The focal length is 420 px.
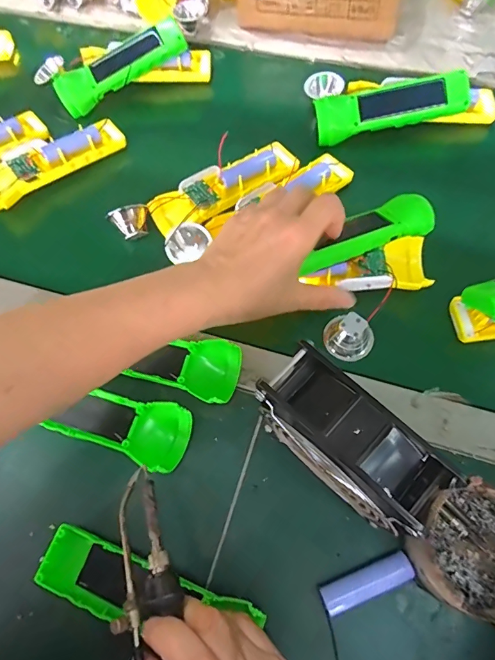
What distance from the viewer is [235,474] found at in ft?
1.087

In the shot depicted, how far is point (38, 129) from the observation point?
1.689 feet

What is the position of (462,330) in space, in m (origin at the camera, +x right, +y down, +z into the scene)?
(0.188, 0.001, 0.362)

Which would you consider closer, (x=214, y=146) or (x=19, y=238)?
(x=19, y=238)

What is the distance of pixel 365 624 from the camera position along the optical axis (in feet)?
0.923

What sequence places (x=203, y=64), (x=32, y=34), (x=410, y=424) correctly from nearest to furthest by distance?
(x=410, y=424)
(x=203, y=64)
(x=32, y=34)

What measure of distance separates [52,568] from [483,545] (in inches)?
12.10

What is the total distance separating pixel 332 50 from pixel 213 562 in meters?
0.602

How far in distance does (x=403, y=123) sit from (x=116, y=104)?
0.352 metres

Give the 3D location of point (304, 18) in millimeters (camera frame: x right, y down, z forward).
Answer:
(73, -395, 544)

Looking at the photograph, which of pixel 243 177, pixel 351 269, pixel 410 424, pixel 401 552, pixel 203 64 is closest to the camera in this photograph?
pixel 401 552

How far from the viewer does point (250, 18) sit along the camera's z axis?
0.558 m

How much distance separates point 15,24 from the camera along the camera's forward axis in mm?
700

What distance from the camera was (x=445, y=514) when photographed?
0.960ft

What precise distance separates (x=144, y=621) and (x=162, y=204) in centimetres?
35.6

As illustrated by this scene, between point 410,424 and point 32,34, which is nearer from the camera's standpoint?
point 410,424

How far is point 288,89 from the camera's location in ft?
1.869

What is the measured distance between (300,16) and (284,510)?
582mm

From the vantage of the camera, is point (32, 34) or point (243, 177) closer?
point (243, 177)

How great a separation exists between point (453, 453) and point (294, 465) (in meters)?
0.126

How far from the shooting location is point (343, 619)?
28.3cm

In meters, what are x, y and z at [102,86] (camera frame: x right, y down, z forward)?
(-0.173, -0.291, 0.516)

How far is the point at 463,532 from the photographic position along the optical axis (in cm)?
28.3
